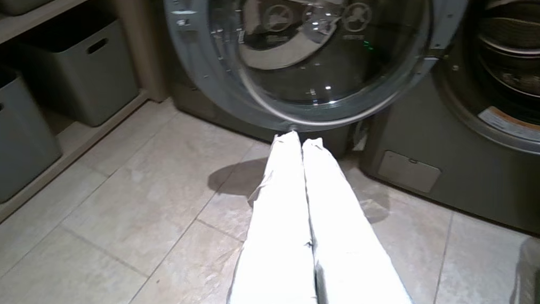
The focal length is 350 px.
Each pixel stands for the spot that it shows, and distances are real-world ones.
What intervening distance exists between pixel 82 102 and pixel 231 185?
56.4cm

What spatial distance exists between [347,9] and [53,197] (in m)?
1.02

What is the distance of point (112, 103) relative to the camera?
1243 millimetres

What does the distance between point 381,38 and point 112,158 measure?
94.7 cm

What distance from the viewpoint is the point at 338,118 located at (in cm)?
67.2

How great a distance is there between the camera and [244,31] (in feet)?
2.17

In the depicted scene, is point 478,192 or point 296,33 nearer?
point 296,33

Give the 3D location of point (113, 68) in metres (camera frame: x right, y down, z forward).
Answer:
(-0.533, -0.286, 1.184)

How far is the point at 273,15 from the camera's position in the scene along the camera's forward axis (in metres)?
0.65

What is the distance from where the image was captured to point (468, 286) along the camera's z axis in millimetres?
888

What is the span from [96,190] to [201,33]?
0.72 meters

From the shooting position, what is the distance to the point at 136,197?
108.3 centimetres

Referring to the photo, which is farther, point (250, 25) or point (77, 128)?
point (77, 128)

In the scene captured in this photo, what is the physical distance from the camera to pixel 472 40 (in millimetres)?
742

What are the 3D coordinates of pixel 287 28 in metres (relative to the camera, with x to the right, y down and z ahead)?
(0.033, -0.241, 0.684)

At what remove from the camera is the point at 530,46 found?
1.14m

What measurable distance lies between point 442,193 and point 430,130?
233mm

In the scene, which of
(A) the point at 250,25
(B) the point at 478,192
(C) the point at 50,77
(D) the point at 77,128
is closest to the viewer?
(A) the point at 250,25

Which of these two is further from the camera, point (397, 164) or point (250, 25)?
point (397, 164)

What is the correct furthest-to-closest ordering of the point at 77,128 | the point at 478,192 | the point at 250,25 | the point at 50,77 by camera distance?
the point at 77,128 > the point at 50,77 > the point at 478,192 > the point at 250,25

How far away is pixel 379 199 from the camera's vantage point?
1.08 m

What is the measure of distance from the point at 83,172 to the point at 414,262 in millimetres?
1067

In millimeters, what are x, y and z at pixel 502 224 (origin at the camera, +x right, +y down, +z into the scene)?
(686, 215, 1013)
